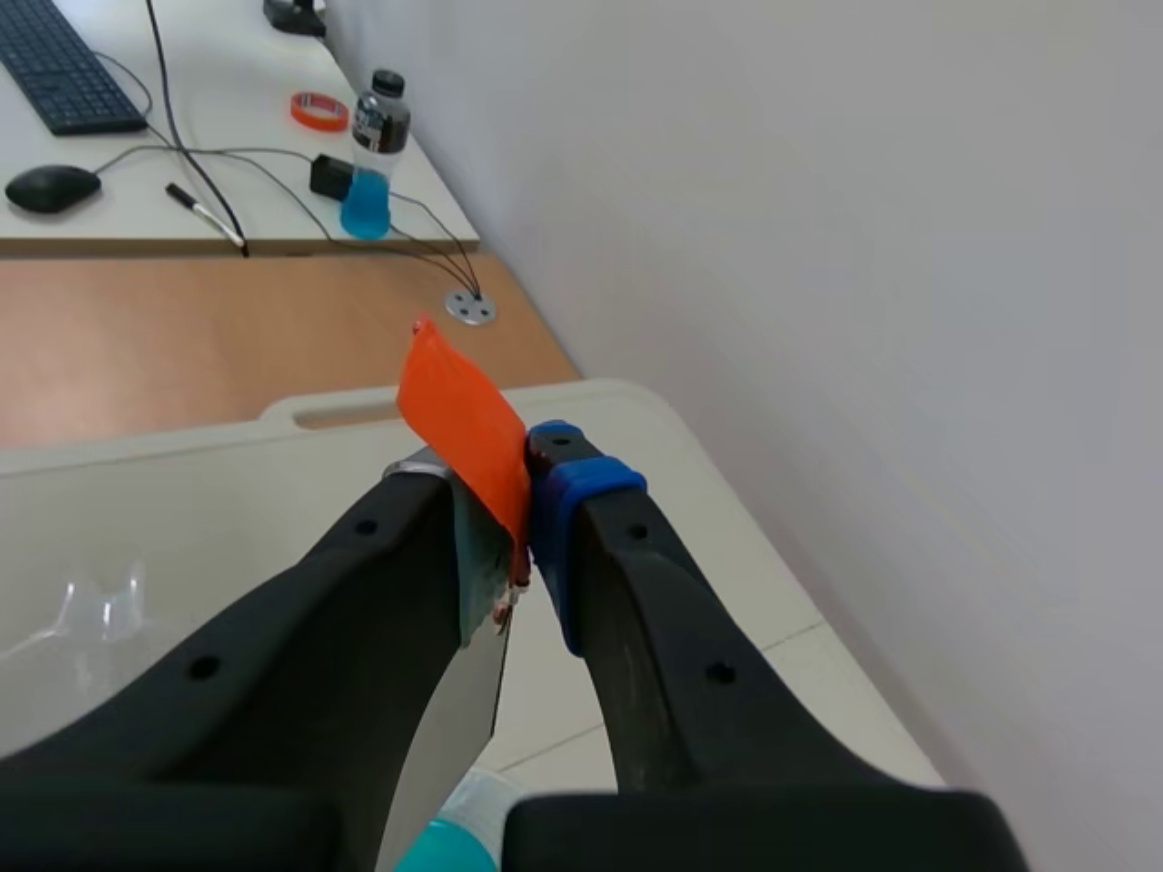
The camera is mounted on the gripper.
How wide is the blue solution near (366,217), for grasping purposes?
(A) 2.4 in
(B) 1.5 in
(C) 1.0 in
(A) 2.4 in

